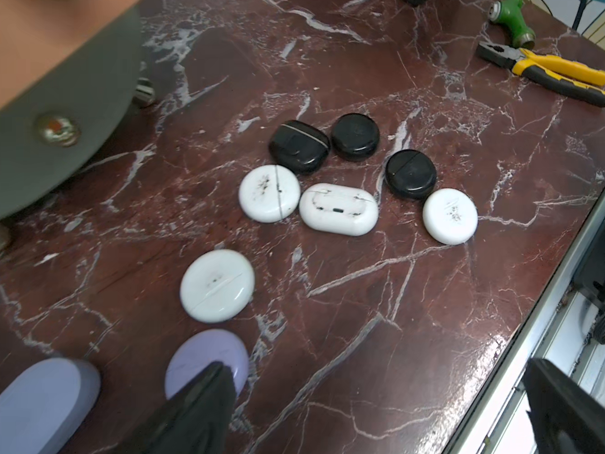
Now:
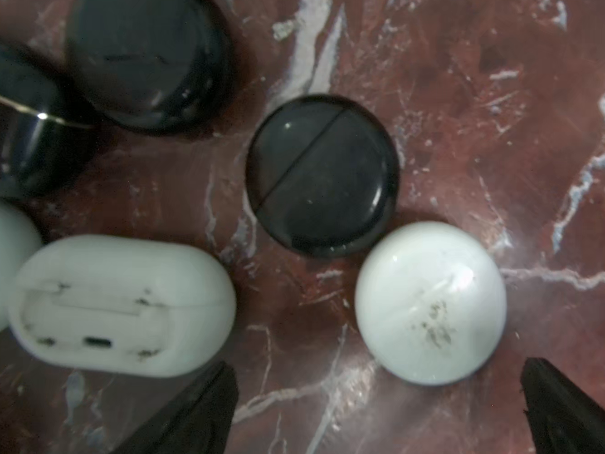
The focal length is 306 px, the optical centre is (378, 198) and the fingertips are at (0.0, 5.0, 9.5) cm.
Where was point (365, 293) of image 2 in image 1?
[428, 206]
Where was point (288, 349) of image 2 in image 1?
[393, 241]
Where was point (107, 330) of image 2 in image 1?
[342, 206]
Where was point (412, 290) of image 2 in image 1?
[445, 203]
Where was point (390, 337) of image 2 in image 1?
[438, 217]
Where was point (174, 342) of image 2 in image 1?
[366, 211]
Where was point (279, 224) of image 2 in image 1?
[399, 182]
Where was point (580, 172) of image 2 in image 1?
[495, 185]
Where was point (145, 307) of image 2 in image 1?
[357, 199]
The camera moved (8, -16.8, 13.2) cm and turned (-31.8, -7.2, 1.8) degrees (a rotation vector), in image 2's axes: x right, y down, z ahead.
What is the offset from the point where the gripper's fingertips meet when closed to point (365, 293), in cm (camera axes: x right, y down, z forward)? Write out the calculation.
In image 1: (428, 206)
Lens distortion: small
With the camera's turn undone = (428, 206) rotated by (31.8, 7.2, -1.8) degrees = (478, 13)
Shift in y = 13 - 293 = -280 px
Pixels from centre = 13 - 198 = -185 px
Depth = (focal length · move down - pixels from centre · move ahead) / shift = (306 · (-16.8) - (-185) · 13.2) / (-280) = (-5140.8 - (-2442)) / (-280) = -2698.8 / (-280) = 9.6 cm
Right of the camera ≈ -0.4 cm
Down from the camera ≈ 2.8 cm
Offset = (right, down, depth) - fingertips = (-0.4, 2.8, 9.6) - (0.0, 5.0, 9.5) = (-0.4, -2.2, 0.1) cm
Between the fingers? no
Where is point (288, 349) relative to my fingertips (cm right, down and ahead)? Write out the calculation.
In image 1: (393, 241)
Lens distortion: small
With the camera's turn undone = (393, 241) rotated by (31.8, 7.2, -1.8) degrees = (435, 61)
Shift in y = 61 - 349 = -288 px
Pixels from centre = 61 - 198 = -137 px
Depth = (focal length · move down - pixels from centre · move ahead) / shift = (306 · (-16.8) - (-137) · 13.2) / (-288) = (-5140.8 - (-1808.4)) / (-288) = -3332.4 / (-288) = 11.6 cm
Right of the camera ≈ -3.4 cm
Down from the camera ≈ 5.4 cm
Offset = (right, down, depth) - fingertips = (-3.4, 5.4, 11.6) - (0.0, 5.0, 9.5) = (-3.4, 0.4, 2.1) cm
Between the fingers? no
